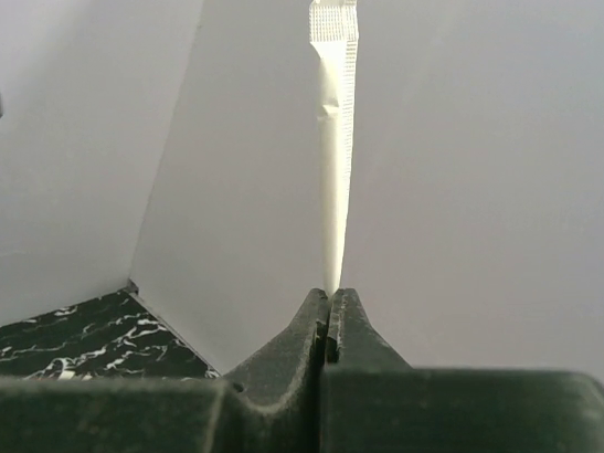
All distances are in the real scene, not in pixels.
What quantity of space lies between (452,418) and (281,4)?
0.777 m

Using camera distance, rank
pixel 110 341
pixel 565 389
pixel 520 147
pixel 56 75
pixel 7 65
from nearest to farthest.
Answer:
pixel 565 389 → pixel 520 147 → pixel 7 65 → pixel 56 75 → pixel 110 341

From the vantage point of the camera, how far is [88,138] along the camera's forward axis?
773 millimetres

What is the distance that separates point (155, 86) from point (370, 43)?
36.7 centimetres

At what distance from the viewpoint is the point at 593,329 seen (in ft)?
1.770

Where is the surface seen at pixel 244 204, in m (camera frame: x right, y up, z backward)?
(-0.093, 0.035, -0.817)

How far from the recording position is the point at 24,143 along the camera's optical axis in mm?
702

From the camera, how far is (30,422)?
0.107ft

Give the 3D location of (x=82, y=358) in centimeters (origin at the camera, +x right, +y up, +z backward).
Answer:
(-34.6, -21.0, -79.3)

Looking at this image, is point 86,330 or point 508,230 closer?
point 508,230

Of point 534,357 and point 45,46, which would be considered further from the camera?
point 45,46

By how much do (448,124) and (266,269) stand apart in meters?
0.377

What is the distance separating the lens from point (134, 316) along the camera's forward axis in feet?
3.013

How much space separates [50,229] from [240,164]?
0.317 meters

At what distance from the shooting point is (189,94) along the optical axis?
0.851m

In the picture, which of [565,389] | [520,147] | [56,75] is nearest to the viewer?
[565,389]

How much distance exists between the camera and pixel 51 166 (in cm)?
75.0

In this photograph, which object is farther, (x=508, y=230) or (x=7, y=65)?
(x=7, y=65)

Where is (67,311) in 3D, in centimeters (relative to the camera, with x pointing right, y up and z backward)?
(-40.2, -14.7, -87.1)

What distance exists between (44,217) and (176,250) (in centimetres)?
21.9

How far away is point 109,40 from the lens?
2.339 feet

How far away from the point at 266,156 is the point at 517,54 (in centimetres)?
39.7

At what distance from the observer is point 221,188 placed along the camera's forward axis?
0.839m
